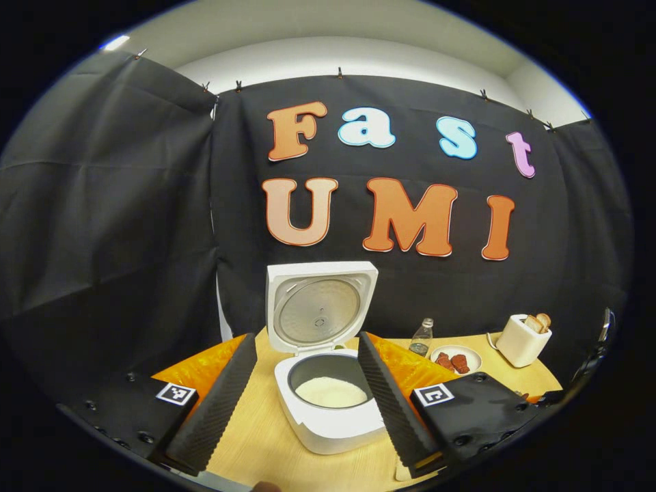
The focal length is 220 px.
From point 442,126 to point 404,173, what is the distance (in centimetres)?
33.5

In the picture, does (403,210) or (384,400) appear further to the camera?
(403,210)

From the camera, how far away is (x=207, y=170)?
840mm

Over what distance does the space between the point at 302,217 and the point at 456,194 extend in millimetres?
621

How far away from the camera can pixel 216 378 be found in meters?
0.079

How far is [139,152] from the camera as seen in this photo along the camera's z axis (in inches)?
18.56

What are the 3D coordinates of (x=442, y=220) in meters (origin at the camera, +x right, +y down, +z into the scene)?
(0.438, -0.110, 0.748)

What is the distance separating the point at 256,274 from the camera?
94.6 cm

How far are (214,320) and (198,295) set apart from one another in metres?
0.195

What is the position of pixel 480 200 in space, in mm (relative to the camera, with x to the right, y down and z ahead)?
(623, -207, 714)

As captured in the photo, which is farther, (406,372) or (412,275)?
(412,275)

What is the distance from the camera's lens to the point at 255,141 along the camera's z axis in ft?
2.685

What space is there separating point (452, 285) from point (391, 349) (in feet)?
2.667

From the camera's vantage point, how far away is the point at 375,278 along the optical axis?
0.440 m

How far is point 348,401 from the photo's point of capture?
375 millimetres

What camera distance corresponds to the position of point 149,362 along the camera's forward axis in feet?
1.568

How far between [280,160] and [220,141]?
1.149 feet

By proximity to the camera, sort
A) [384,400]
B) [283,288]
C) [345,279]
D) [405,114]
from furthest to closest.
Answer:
[405,114]
[345,279]
[283,288]
[384,400]

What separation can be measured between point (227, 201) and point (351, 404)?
95.3 centimetres

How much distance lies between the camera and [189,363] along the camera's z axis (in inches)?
3.40

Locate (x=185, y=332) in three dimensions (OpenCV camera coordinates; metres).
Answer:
(-0.576, 0.408, 0.692)

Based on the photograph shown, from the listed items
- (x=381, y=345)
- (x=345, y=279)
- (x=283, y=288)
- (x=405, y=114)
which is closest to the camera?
(x=381, y=345)

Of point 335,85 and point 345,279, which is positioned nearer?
point 345,279
